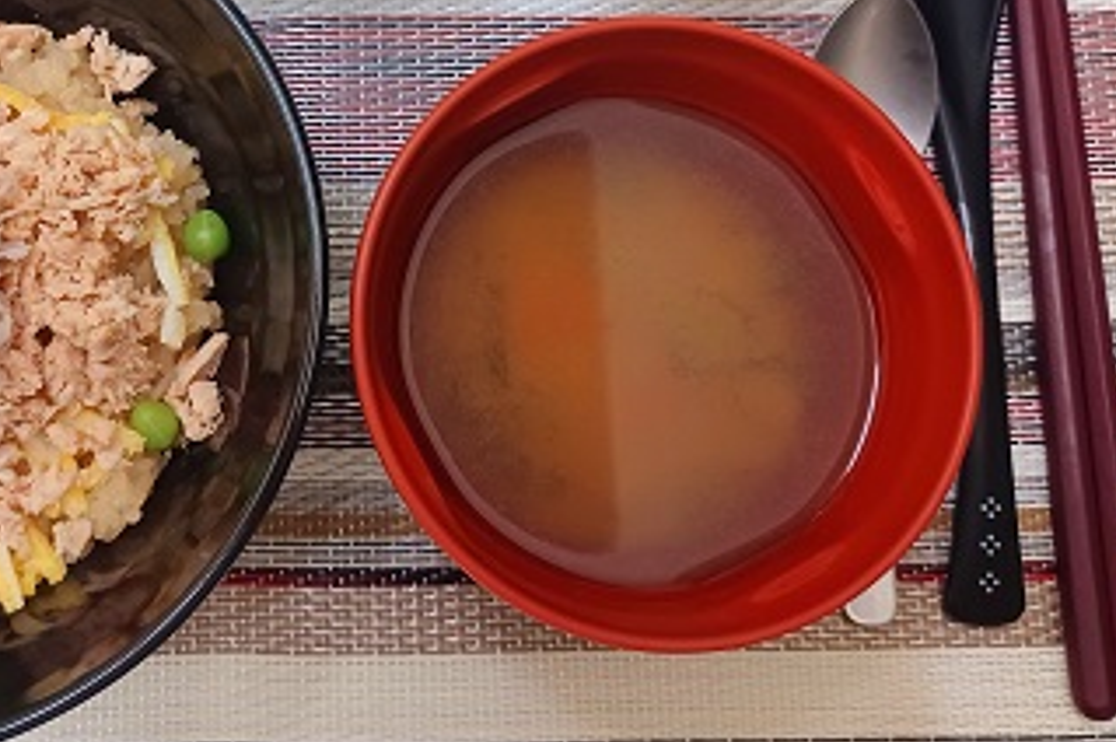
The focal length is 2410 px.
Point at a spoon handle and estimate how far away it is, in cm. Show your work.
Location: (991, 435)
Edges: (984, 99), (991, 624)
Size in pixels = √((991 - 984)² + (624 - 99)²) = 525 px
True size ≈ 11.2 cm
Distance from the camera = focal length · true size / size in pixels = 2410 · 11.2 / 525 = 51.4 cm
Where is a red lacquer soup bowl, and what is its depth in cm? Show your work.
Location: (862, 229)
Edges: (533, 40), (855, 593)
Size in pixels = √((855 - 533)² + (593 - 40)²) = 640 px
True size ≈ 12.4 cm
Distance from the camera = focal length · true size / size in pixels = 2410 · 12.4 / 640 = 46.7 cm
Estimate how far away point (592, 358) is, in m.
0.48
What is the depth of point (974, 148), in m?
0.53
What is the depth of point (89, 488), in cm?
48.4
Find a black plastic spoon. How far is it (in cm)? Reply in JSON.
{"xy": [963, 22], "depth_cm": 52.9}
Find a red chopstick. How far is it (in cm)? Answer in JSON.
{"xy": [1072, 334], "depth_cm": 52.7}
